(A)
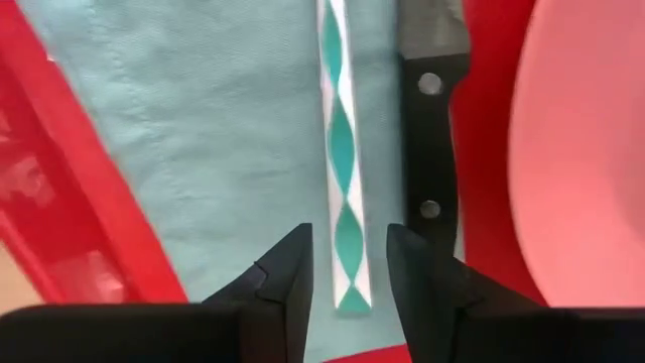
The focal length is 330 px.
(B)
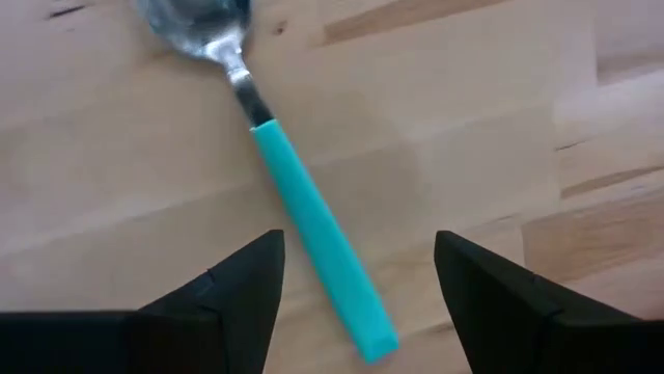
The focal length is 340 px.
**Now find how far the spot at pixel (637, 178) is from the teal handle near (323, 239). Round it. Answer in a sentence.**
The teal handle near (323, 239) and the spot at pixel (637, 178) sit about 16 centimetres from each other.

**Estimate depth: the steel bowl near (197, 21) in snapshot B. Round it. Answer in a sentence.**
Seen from the camera, the steel bowl near (197, 21) in snapshot B lies at a depth of 12 centimetres.

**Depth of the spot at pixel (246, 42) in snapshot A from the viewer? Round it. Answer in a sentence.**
From where the picture was taken, the spot at pixel (246, 42) in snapshot A is about 11 centimetres away.

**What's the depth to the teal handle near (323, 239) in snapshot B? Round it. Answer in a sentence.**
Along the camera's viewing axis, the teal handle near (323, 239) in snapshot B is 14 centimetres out.

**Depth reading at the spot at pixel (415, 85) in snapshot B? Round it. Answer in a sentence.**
The spot at pixel (415, 85) in snapshot B lies at roughly 14 centimetres from the camera.

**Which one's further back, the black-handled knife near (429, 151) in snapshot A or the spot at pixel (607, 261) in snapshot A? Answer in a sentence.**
Checking the black-handled knife near (429, 151) in snapshot A against the spot at pixel (607, 261) in snapshot A, the farther from the camera turns out to be the spot at pixel (607, 261) in snapshot A.

